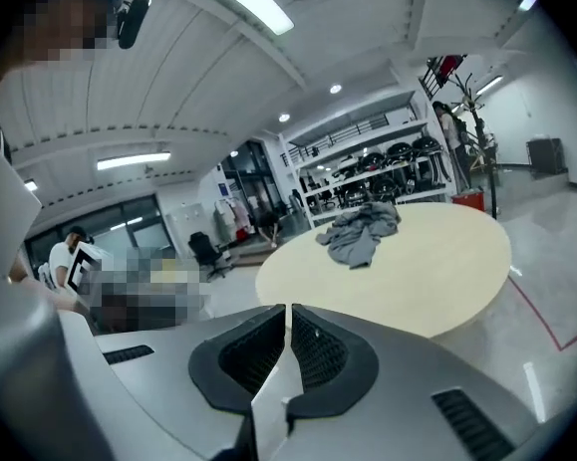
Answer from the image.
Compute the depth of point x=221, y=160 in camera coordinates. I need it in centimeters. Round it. Its depth is about 340 cm.
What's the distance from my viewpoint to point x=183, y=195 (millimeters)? 3673 mm, roughly.
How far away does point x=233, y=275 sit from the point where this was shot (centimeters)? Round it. Around 290 cm.
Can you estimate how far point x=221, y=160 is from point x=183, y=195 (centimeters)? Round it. About 151 cm.
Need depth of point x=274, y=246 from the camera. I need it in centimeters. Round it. It's about 320 cm away.
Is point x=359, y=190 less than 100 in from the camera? yes
